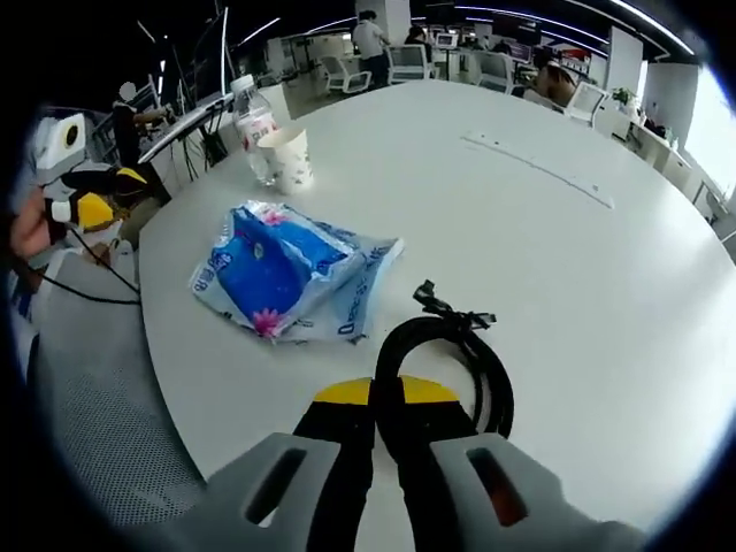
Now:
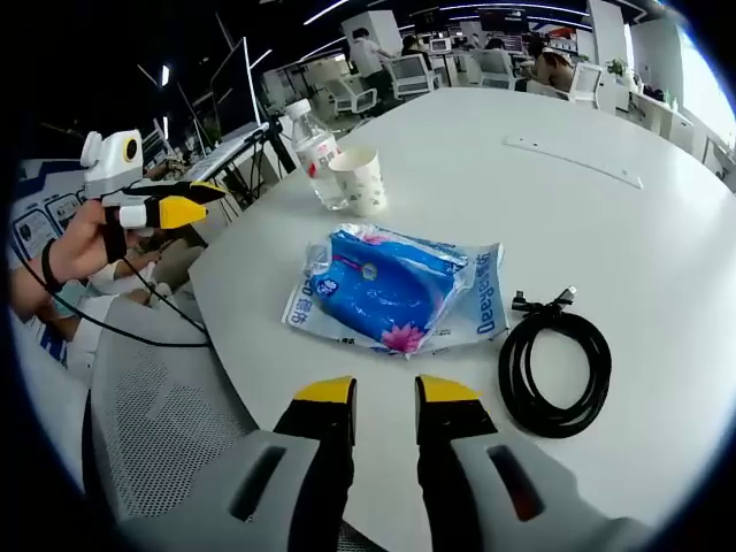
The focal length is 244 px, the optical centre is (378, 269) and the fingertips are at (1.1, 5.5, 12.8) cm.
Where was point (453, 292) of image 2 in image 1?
[310, 284]
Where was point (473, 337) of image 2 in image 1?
[332, 335]
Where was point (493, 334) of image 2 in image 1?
[352, 337]
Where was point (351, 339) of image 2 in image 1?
[230, 314]
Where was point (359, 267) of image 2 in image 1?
[252, 244]
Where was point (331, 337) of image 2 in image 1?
[217, 310]
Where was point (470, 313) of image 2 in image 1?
[340, 309]
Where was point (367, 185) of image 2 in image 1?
[288, 164]
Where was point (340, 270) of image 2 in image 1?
[238, 246]
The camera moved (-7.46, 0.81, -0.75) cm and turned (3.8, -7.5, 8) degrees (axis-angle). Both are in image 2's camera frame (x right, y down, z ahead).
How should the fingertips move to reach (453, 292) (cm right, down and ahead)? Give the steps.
Same point in image 1: (310, 284)
Lens distortion: small
Without the rotation = (310, 284) rotated by (-3.8, 7.5, -8) degrees = (347, 307)
Shift in x = 347 - 453 = -106 px
Pixels from centre = 347 - 378 = -31 px
Depth = (focal length × move right - pixels from centre × move ahead) / shift = (244 × (-7.46) - (-31) × (-0.75)) / (-106) = (-1820.24 - 23.25) / (-106) = -1843.49 / (-106) = 17.4 cm
Right of the camera ≈ 5.5 cm
Down from the camera ≈ 1.7 cm
Offset = (right, down, depth) - fingertips = (5.5, 1.7, 17.4) - (1.1, 5.5, 12.8) = (4.4, -3.8, 4.6) cm
If I closed now, would that point be between the fingertips? no
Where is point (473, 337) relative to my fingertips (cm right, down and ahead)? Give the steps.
Same point in image 1: (332, 335)
Lens distortion: too large to triangulate
Depth ≈ 16.9 cm
Right of the camera ≈ 7.1 cm
Down from the camera ≈ 5.1 cm
Offset = (right, down, depth) - fingertips = (7.1, 5.1, 16.9) - (1.1, 5.5, 12.8) = (6.0, -0.4, 4.1) cm
If I closed now, would that point be between the fingertips? no
